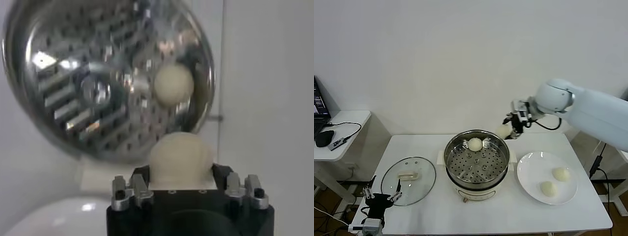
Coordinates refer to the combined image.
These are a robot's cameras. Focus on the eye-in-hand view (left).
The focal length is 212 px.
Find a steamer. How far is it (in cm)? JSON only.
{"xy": [43, 102], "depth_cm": 30.9}
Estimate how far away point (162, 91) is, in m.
0.367
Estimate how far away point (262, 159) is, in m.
0.493
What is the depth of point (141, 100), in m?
0.378
